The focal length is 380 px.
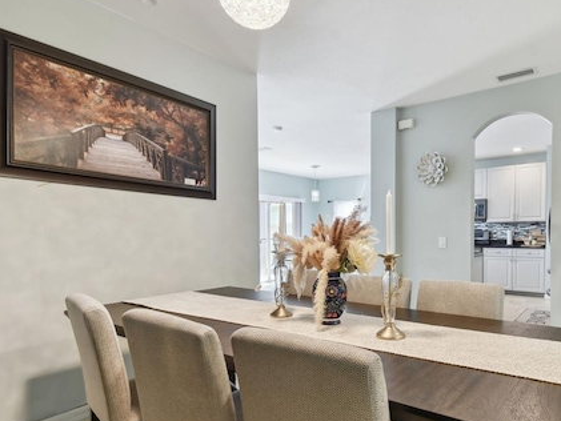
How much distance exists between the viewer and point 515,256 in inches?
233

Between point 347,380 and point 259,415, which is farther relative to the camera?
point 259,415

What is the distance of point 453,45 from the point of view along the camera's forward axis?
2736mm

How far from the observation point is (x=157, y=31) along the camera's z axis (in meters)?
2.96

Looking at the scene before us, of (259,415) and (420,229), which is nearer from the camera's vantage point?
(259,415)

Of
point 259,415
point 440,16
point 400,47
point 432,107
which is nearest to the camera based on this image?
point 259,415

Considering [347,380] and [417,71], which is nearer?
[347,380]

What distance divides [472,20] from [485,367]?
2.33 m

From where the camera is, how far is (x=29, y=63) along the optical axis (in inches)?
94.0

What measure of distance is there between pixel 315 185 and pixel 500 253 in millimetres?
4793

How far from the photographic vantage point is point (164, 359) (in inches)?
43.9

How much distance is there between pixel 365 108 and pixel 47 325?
11.2ft

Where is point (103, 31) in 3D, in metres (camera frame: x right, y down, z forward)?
(-1.11, -1.14, 2.71)

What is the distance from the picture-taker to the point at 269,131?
523cm

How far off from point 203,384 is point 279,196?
303 inches

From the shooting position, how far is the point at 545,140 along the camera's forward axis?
17.3 ft

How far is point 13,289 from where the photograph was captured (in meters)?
2.27

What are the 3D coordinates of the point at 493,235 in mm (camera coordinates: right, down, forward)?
(4055, 464, 6576)

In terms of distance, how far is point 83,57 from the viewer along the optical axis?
259 centimetres

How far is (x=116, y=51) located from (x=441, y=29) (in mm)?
2199

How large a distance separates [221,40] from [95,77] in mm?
923

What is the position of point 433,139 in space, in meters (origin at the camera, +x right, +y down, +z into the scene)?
(1.63, -0.75, 3.81)

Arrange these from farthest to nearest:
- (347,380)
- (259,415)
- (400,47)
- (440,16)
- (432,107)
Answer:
(432,107), (400,47), (440,16), (259,415), (347,380)
